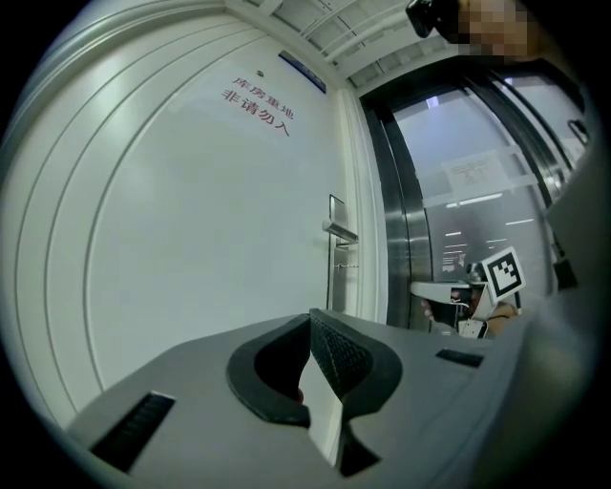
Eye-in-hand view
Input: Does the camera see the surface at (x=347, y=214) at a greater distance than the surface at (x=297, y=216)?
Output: Yes
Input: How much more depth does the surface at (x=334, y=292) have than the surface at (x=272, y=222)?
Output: That's about 0.089 m.
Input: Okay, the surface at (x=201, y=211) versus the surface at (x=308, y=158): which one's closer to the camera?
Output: Closer: the surface at (x=201, y=211)
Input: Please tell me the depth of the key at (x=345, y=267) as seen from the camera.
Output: About 0.390 m from the camera.
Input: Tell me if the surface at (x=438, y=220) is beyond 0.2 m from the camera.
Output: Yes
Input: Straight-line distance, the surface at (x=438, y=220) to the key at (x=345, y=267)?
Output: Roughly 0.607 m in a straight line.
